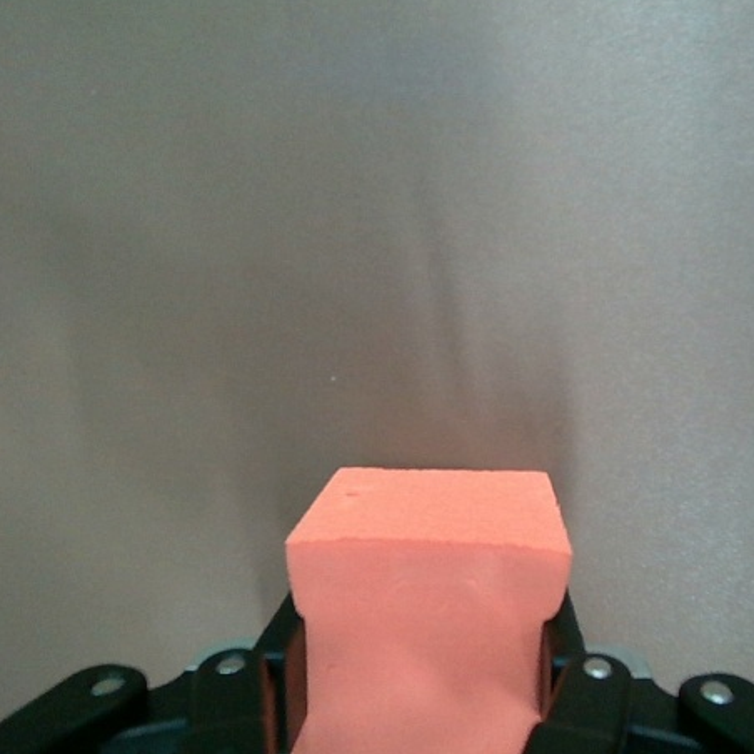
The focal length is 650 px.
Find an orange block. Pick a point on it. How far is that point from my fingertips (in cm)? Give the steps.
Where the fingertips would meet: at (431, 632), depth ≈ 16.4 cm
Orange block: at (427, 573), depth ≈ 12.8 cm
Ahead = object depth − fingertip depth = 12.8 − 16.4 = -3.6 cm
Right of the fingertips ≈ 0.1 cm
Down from the fingertips ≈ -2.5 cm
Distance = √(ahead² + right² + down²) = √((-3.6)² + 0.1² + (-2.5)²) = 4.4 cm
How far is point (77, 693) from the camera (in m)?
0.104
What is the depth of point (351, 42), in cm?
18.1
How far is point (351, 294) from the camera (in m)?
0.187
